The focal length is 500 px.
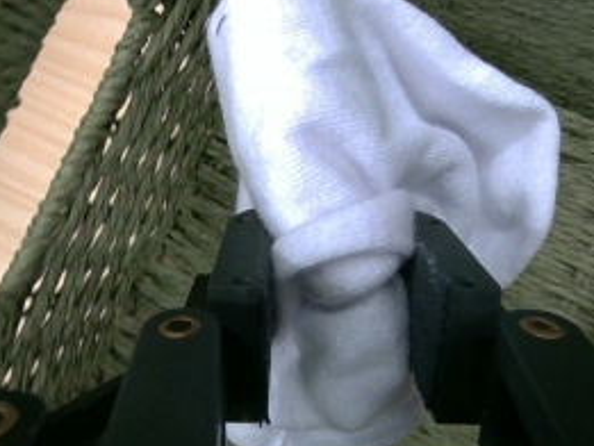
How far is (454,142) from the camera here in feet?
0.36

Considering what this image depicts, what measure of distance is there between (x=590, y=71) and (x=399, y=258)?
0.392ft

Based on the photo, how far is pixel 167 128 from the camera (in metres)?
0.15

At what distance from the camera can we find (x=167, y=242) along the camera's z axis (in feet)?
0.60

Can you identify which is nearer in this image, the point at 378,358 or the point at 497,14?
the point at 378,358

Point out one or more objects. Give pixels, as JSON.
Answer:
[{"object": "rolled white cotton sock", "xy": [378, 174]}]

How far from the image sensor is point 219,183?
7.14 inches

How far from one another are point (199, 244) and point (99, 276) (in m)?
0.04

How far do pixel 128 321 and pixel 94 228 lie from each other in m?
0.06

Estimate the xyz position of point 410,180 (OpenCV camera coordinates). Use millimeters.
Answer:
(25, -9, 108)

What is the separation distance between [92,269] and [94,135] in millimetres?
46

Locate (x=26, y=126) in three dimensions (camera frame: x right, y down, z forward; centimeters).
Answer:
(-11.3, -4.0, 20.3)

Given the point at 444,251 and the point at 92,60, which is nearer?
the point at 444,251

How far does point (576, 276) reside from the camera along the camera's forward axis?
161 mm

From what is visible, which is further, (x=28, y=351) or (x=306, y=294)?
(x=28, y=351)

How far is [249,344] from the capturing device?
0.252ft

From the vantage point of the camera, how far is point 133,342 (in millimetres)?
184

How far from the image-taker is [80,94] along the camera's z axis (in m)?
0.20
